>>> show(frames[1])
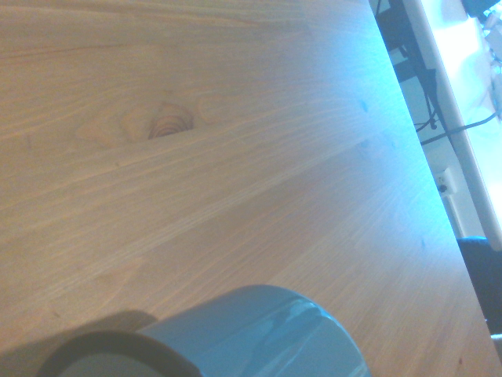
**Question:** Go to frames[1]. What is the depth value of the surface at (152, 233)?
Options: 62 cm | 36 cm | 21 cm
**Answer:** 21 cm

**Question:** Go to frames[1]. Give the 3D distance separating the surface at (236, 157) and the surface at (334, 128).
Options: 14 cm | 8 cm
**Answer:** 14 cm

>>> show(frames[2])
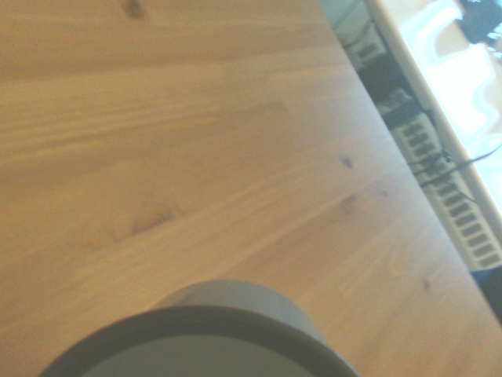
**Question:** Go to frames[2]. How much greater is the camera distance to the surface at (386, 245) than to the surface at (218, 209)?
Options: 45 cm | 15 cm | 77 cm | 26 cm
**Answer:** 15 cm

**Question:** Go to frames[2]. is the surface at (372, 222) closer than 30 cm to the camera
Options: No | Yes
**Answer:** No

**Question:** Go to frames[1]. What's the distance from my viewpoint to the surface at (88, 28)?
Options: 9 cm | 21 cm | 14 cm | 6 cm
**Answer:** 21 cm

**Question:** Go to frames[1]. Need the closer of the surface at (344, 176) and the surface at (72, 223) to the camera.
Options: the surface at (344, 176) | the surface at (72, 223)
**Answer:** the surface at (72, 223)

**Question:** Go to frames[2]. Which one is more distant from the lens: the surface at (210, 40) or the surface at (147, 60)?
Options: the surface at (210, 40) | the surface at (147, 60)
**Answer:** the surface at (210, 40)

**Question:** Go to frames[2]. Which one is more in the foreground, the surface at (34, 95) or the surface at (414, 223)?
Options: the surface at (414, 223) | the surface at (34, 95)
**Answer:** the surface at (34, 95)

